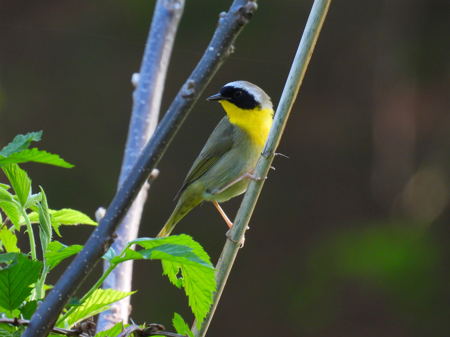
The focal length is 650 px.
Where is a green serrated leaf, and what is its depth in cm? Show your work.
Pixel: (189, 269)
Endpoints: (162, 238), (211, 303)
Size in the image = sqrt((211 - 162)^2 + (303 - 238)^2) = 81 px
Real size ≈ 4.4 cm
Depth = focal length * real size / size in the image = 650 * 4.4 / 81 = 35.3 cm
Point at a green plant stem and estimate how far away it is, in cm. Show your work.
Pixel: (87, 293)
Endpoints: (56, 326), (116, 264)
Size in the image = sqrt((116 - 56)^2 + (326 - 264)^2) = 86 px
Real size ≈ 4.5 cm
Depth = focal length * real size / size in the image = 650 * 4.5 / 86 = 34.0 cm
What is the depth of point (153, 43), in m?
0.437
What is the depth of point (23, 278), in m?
0.330
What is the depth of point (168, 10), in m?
0.435
